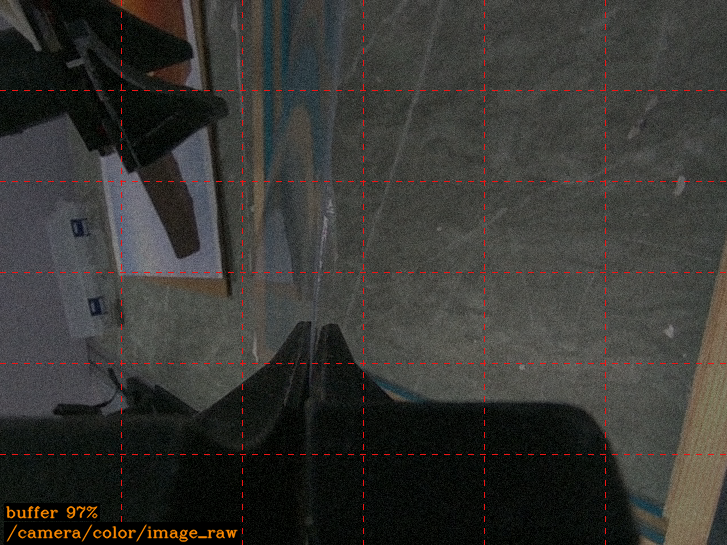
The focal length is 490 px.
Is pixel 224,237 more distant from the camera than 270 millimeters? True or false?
True.
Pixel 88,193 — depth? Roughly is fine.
746 millimeters.
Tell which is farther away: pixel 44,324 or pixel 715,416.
Pixel 44,324.
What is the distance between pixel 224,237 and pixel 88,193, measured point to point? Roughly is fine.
399 millimeters.
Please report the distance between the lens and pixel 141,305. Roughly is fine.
666 millimeters.
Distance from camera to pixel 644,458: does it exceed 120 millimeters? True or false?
True.
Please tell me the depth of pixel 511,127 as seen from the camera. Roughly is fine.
271 millimeters.
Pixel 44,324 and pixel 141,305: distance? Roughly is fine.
270 millimeters.
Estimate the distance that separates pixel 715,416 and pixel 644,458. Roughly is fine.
44 millimeters.
